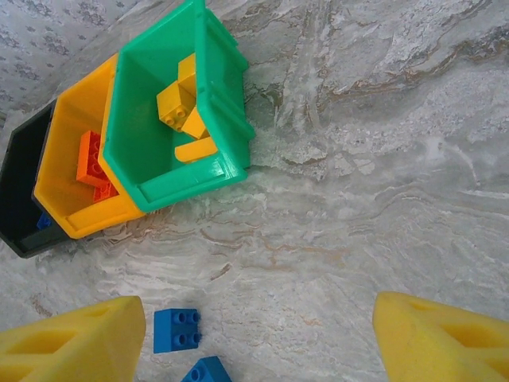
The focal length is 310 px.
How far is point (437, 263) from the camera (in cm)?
18.8
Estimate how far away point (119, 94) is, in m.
0.310
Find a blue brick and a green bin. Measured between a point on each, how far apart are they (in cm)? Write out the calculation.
Blue brick: pixel (176, 329), depth ≈ 24.8 cm
Green bin: pixel (192, 179), depth ≈ 27.0 cm
Difference in the image plane ≈ 12.1 cm
Depth difference = 27.0 - 24.8 = 2.2 cm
Distance = √(difference in the image plane² + depth difference²) = √(12.1² + 2.2²) = 12.3 cm
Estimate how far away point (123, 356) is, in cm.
8.1
